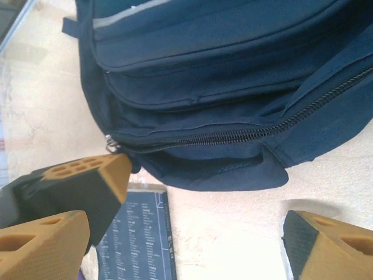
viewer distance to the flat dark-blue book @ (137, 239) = 29cm
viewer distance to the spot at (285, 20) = 13cm
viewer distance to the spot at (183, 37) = 17cm
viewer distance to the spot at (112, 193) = 17cm
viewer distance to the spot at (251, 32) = 14cm
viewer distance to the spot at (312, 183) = 18cm
